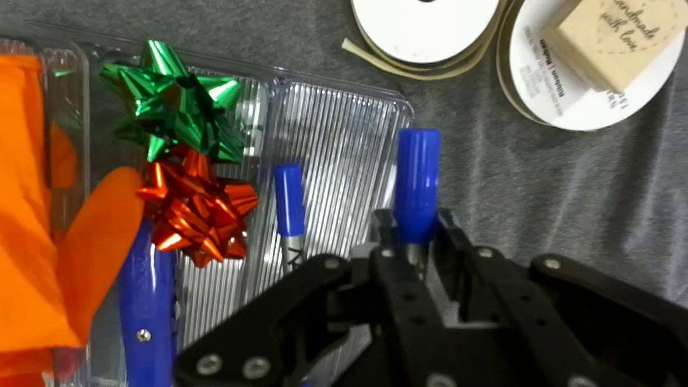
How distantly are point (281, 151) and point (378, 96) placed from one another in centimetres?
6.7

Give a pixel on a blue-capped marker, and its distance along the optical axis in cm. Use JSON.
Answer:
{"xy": [417, 185], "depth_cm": 16.2}

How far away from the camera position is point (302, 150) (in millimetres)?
243

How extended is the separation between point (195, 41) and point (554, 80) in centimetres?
20.7

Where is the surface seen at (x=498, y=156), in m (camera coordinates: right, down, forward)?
(0.100, -0.025, 0.254)

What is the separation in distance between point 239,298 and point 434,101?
0.593 ft

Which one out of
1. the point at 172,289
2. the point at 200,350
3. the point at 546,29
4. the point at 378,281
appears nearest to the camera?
the point at 200,350

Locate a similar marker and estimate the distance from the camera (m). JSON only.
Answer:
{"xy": [289, 199], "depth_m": 0.240}

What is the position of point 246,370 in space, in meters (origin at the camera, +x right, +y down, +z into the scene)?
(-0.020, 0.037, 0.083)

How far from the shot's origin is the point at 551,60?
0.724 ft

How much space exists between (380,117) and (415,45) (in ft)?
0.150

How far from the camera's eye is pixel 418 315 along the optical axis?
90 mm

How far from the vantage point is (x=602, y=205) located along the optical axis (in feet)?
0.887

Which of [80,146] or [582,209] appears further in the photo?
[582,209]

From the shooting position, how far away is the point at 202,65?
0.233 m

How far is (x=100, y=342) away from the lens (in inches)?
10.18

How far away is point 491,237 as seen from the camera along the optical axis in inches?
10.66

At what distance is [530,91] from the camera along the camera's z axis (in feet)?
0.740

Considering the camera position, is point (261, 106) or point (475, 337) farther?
point (261, 106)
